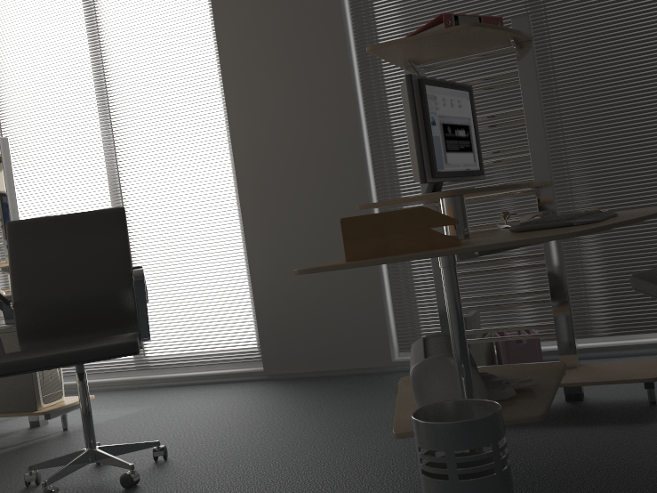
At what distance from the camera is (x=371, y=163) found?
4.46m

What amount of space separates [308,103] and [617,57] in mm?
1641

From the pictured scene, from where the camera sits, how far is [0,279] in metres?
5.45

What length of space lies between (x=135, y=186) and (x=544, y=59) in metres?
2.67

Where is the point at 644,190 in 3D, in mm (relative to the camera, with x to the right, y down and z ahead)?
(1561, -274, 3889)

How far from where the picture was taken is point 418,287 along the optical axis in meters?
4.35

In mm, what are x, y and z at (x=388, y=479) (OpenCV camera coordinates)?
(192, 749, 2558)

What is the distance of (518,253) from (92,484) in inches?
93.5

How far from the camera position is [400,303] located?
4401 millimetres

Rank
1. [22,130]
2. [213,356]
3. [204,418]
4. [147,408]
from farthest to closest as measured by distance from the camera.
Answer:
[22,130], [213,356], [147,408], [204,418]

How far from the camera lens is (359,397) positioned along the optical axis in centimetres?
383

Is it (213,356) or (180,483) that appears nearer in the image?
(180,483)

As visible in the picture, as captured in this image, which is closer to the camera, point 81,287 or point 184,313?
point 81,287

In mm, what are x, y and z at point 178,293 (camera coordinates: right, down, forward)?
(-939, 291, 4930)

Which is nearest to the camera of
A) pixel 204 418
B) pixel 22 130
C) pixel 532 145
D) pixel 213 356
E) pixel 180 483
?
pixel 180 483

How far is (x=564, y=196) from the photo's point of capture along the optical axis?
4.03m

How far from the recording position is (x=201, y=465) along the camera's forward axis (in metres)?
3.03

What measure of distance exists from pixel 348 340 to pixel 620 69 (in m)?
2.02

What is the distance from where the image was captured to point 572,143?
400 centimetres

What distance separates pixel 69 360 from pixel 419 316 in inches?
84.5

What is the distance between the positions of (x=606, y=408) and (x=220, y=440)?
1.58 meters

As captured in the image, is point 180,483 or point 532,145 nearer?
point 180,483

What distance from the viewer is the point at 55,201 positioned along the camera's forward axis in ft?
17.2
